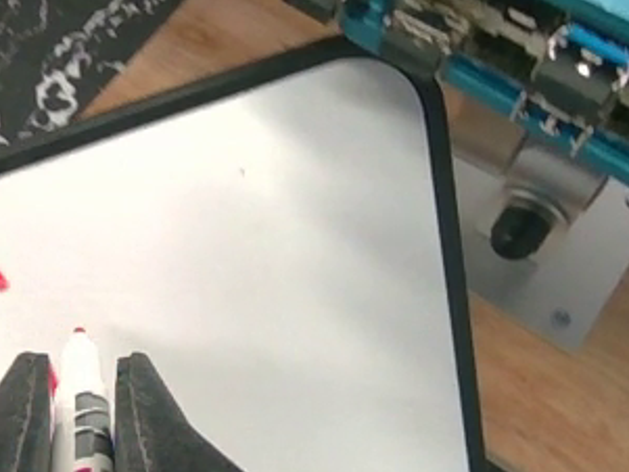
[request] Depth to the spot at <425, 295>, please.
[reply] about 25.8 cm
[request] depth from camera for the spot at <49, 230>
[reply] about 21.7 cm
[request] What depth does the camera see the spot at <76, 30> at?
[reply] about 52.2 cm
